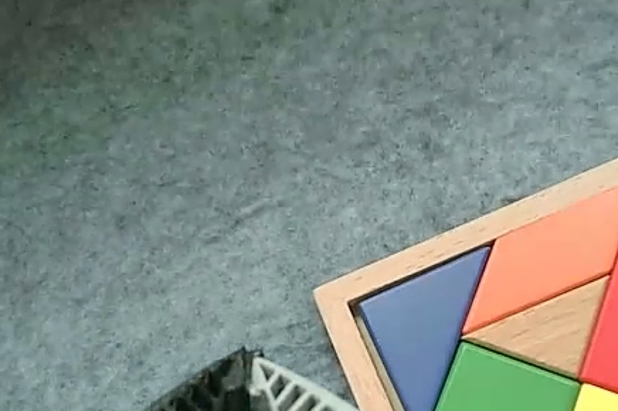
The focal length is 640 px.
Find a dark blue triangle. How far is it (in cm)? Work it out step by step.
Position in the image: (414, 321)
Endpoints: (361, 311), (456, 343)
Size in the image = √((456 − 361)² + (343 − 311)²) = 100 px
Physical size ≈ 3.2 cm
Depth = focal length × physical size ÷ size in the image = 640 × 3.2 ÷ 100 = 20.5 cm
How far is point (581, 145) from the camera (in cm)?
22.6
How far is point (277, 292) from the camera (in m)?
0.231
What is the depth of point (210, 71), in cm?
28.3
